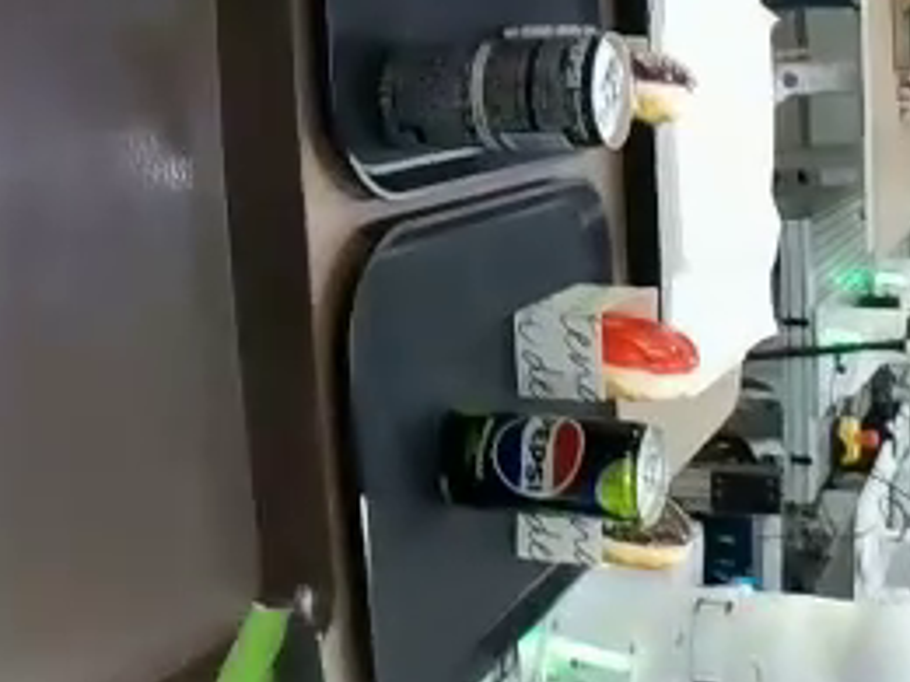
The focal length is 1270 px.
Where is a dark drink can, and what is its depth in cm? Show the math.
Position in the image: (516, 89)
Edges: (383, 89), (631, 89)
Size in pixels = 631 − 383 = 248 px
Physical size ≈ 11.5 cm
Depth = focal length × physical size ÷ size in pixels = 1270 × 11.5 ÷ 248 = 58.9 cm
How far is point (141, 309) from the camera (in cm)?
43.4
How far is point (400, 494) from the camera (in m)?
0.609
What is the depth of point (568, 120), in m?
0.556
